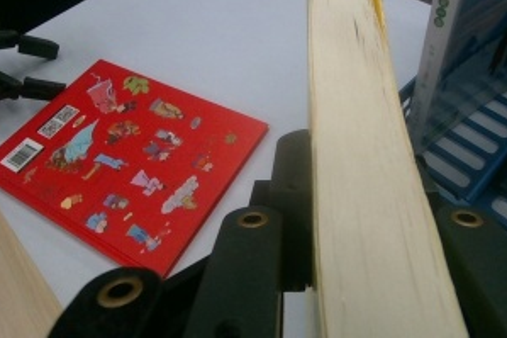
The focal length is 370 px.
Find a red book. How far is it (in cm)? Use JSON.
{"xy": [122, 162], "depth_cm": 35.8}
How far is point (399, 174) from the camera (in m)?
0.075
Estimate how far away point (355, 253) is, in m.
0.062
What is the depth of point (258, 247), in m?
0.065
